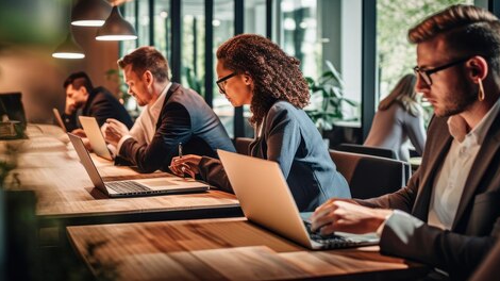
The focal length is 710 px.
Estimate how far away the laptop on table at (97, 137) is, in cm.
447.7
